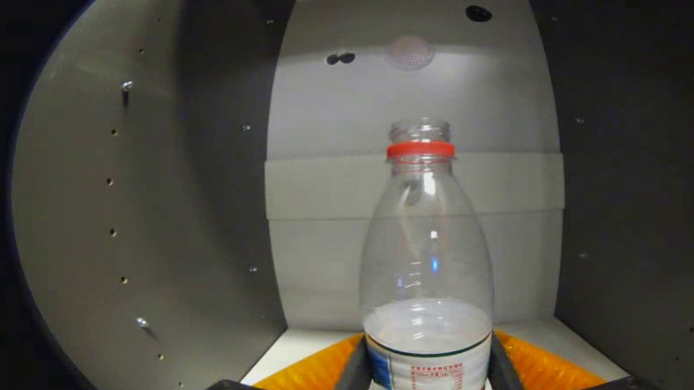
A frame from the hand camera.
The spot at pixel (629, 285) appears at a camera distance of 13.2 cm.
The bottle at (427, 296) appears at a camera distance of 9.3 cm.
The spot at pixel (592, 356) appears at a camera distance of 15.3 cm.
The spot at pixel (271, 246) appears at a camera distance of 33.0 cm.
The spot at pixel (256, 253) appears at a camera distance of 29.7 cm.
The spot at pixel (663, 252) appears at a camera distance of 9.7 cm.
